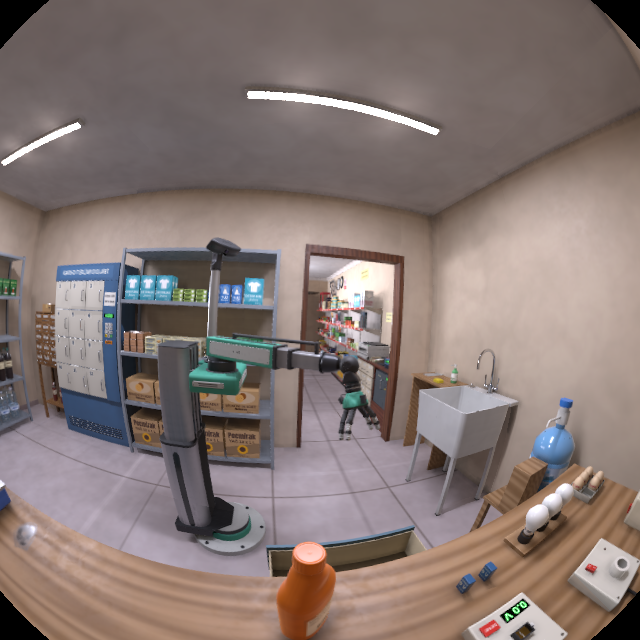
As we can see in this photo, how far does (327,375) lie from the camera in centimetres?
580.4

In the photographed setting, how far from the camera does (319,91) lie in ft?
3.262

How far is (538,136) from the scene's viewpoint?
87.1cm

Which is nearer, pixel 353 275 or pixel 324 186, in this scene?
pixel 324 186

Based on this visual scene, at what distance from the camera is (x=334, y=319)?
20.025 ft

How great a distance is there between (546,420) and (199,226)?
3305mm

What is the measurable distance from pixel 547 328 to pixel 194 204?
3.192m

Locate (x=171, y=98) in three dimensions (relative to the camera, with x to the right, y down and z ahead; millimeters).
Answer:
(-878, -1310, 893)

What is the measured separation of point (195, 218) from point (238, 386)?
1.936m

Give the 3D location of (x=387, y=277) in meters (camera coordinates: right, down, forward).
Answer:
(1.066, -0.671, 3.857)

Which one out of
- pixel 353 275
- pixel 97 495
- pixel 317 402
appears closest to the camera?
pixel 97 495

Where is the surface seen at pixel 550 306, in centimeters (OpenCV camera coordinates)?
(152.1, -8.9, 117.5)

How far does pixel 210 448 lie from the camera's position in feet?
6.195

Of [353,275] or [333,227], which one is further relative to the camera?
[353,275]

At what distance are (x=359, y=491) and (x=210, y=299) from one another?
5.903 ft

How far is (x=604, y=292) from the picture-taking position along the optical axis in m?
0.756

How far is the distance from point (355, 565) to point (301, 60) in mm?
2160

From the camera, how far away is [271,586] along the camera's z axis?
0.281 metres

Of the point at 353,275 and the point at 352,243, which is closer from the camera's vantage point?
the point at 352,243

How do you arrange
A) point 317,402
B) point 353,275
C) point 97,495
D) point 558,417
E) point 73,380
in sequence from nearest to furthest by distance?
point 558,417 → point 97,495 → point 73,380 → point 317,402 → point 353,275

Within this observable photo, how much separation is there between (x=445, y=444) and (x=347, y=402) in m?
1.082

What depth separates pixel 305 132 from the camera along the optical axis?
1391 millimetres

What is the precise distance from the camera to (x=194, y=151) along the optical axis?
150.9 cm
